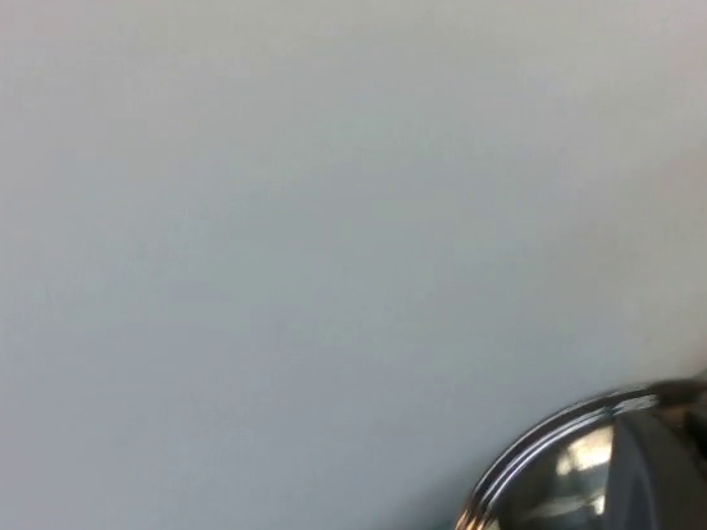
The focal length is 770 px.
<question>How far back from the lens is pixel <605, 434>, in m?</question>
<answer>0.461 metres.</answer>
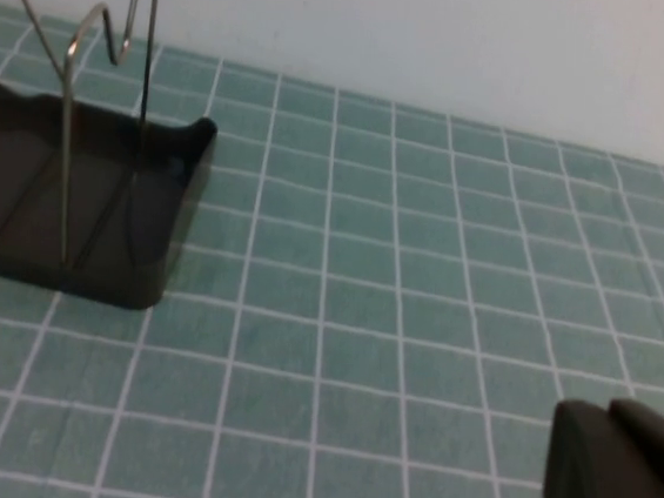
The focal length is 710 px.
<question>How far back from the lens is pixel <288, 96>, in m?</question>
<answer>0.555 metres.</answer>
